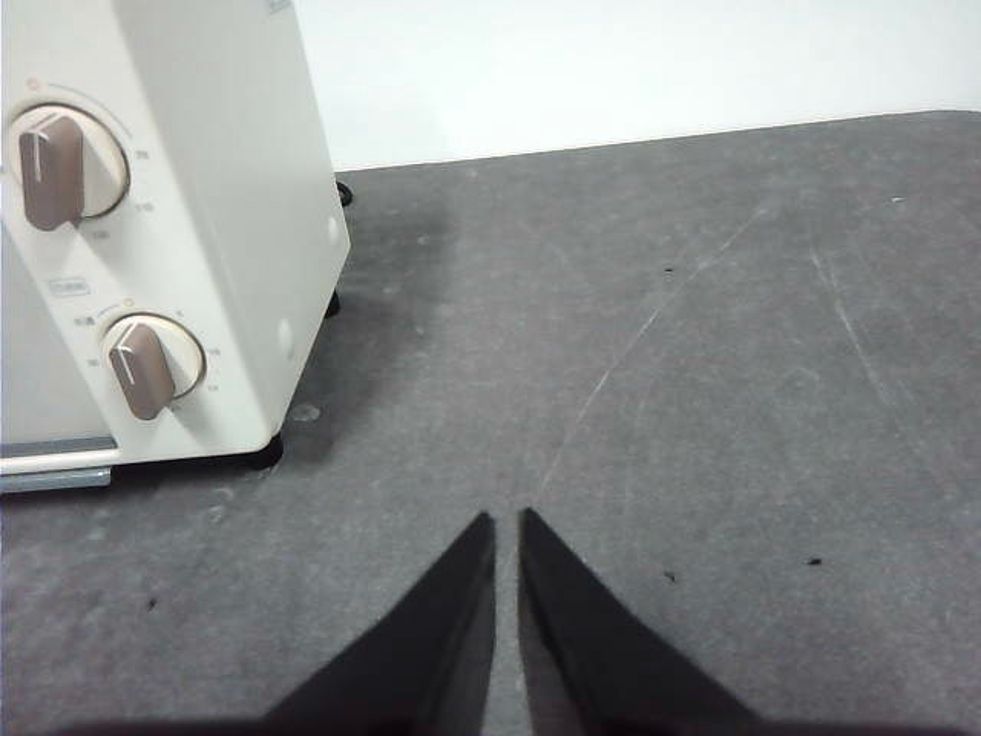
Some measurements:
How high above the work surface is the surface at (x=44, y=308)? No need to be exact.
10cm.

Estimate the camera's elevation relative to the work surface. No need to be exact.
21cm.

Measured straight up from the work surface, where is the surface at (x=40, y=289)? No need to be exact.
11cm.

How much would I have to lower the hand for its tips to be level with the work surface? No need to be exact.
12cm.

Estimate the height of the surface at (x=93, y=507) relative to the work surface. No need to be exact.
0cm.

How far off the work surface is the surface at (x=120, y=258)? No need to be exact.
12cm.

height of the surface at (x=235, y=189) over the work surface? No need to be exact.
13cm.

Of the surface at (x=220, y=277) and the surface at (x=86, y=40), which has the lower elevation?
The surface at (x=220, y=277).

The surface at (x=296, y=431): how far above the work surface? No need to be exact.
0cm.

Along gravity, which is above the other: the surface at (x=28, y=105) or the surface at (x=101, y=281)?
The surface at (x=28, y=105).

